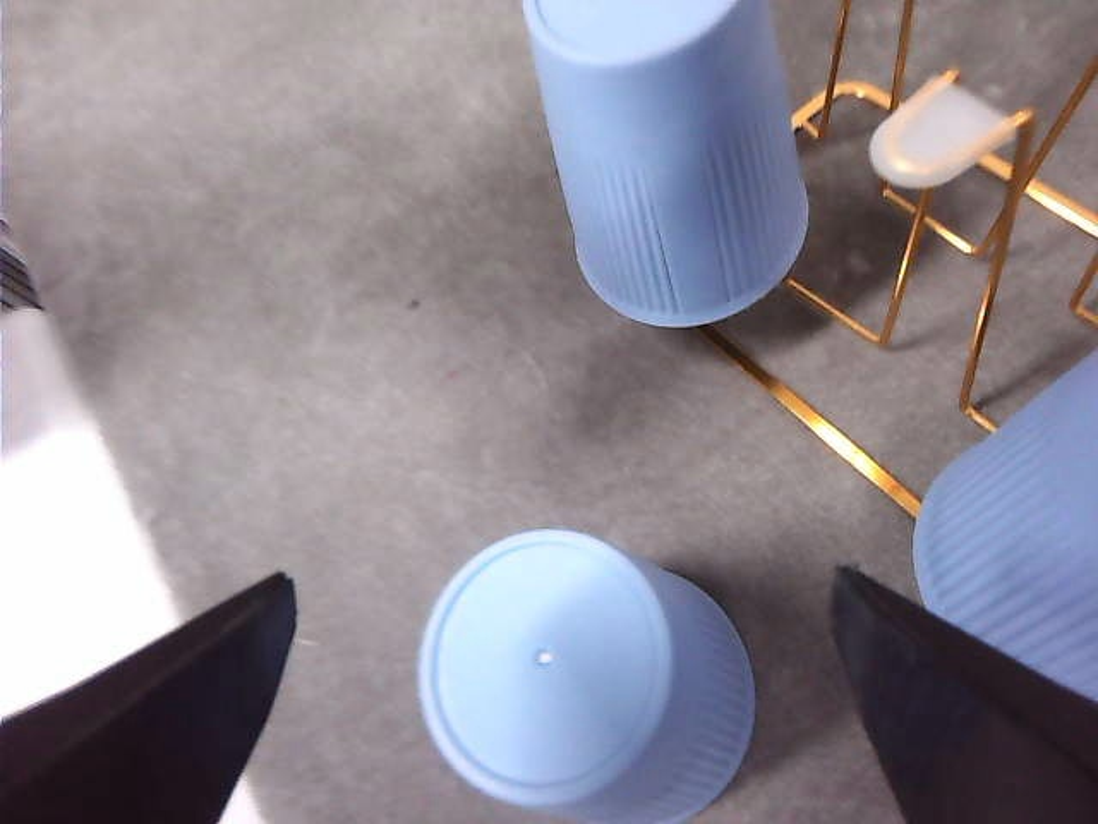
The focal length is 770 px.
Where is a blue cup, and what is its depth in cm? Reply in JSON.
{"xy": [664, 98], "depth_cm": 18.4}
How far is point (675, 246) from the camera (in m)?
0.23
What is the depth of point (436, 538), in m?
0.30
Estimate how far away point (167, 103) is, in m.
0.45
